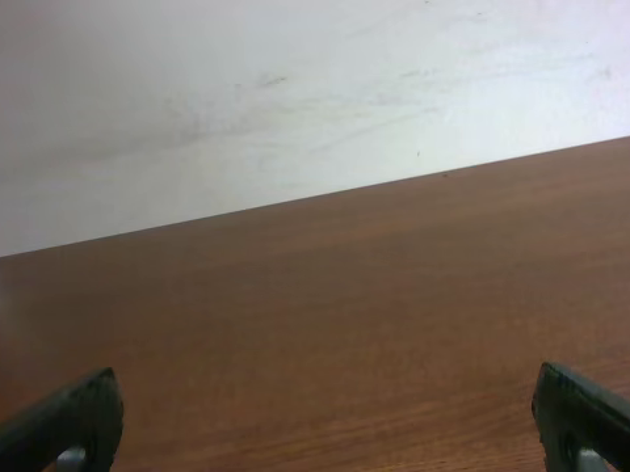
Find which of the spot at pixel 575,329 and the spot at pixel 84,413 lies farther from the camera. The spot at pixel 575,329.
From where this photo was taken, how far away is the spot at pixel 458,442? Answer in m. 0.258 m.
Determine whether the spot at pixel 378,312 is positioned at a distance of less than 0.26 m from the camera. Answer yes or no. No.
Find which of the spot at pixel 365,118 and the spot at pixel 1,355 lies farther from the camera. The spot at pixel 365,118.
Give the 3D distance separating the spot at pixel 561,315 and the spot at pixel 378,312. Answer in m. 0.148 m.
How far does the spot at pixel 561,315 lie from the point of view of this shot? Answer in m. 0.332 m.
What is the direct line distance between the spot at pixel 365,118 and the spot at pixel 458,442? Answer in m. 0.439 m.
